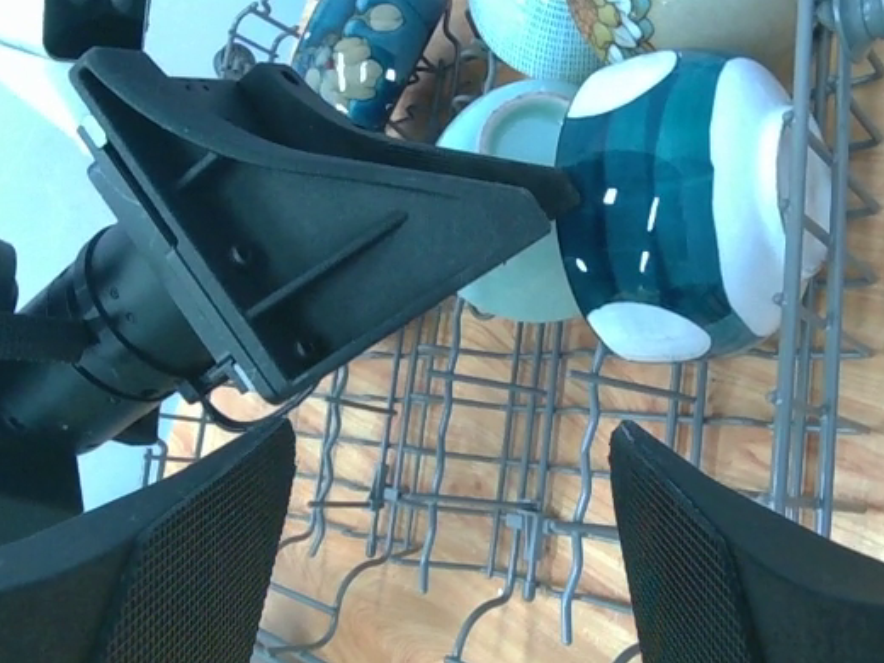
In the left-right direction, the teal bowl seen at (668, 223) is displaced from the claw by 0.064 m right.
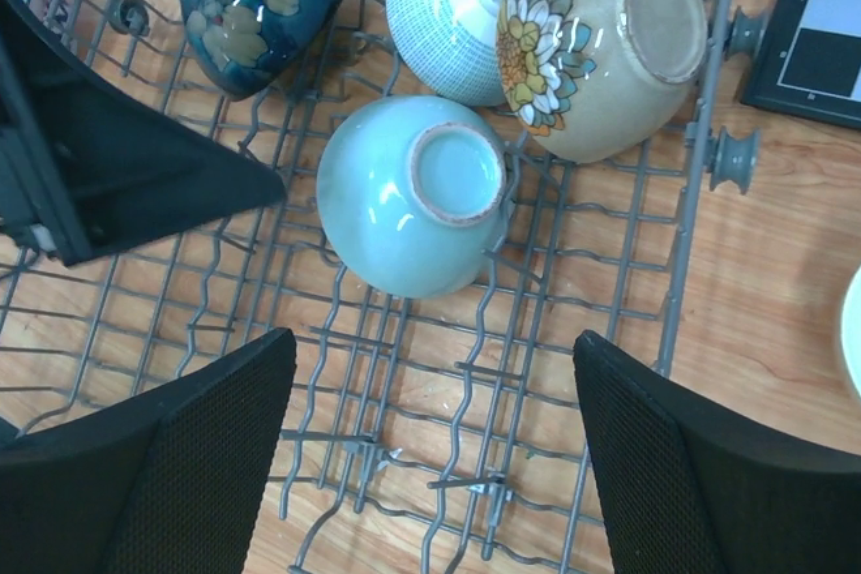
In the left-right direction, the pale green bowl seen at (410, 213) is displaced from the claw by 0.017 m left.
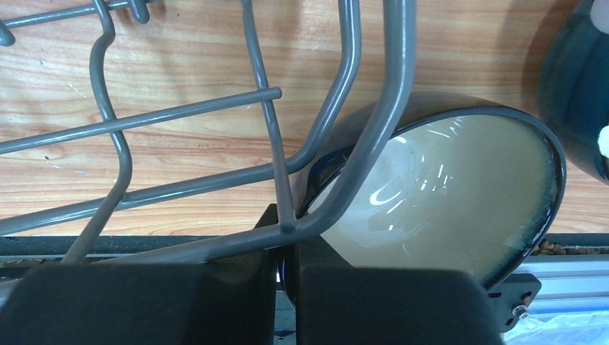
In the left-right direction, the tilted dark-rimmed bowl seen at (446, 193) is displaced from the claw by 0.080 m right.
